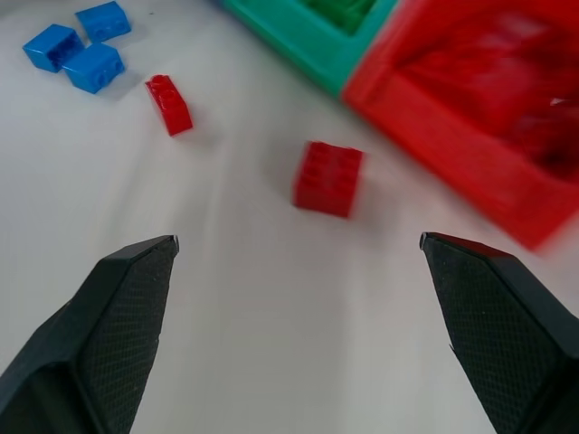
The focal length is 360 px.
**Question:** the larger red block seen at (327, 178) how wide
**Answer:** 3.2 cm

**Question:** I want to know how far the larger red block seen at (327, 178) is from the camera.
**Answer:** 18.5 cm

